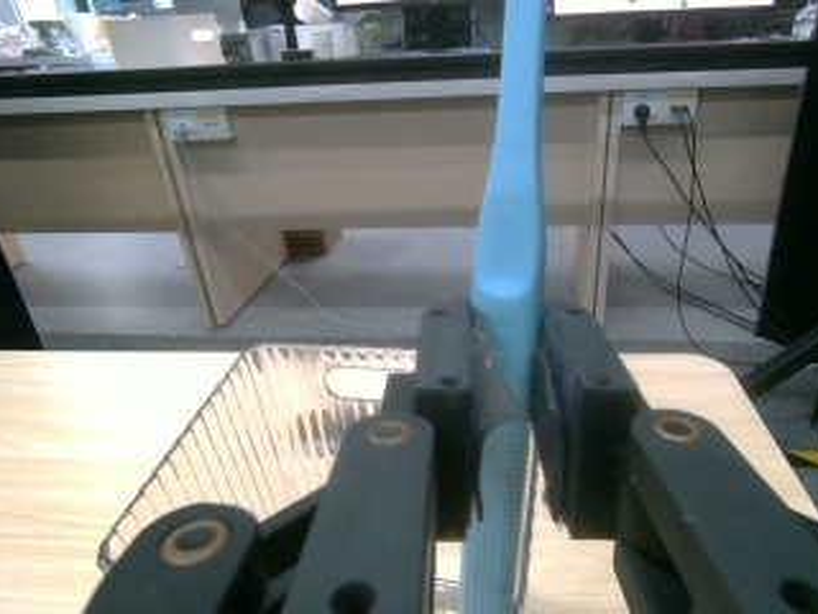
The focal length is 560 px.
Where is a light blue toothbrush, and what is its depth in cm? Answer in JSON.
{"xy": [509, 249], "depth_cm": 9.1}
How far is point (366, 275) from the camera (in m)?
2.103
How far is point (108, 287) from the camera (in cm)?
214.4
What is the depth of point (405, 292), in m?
1.944
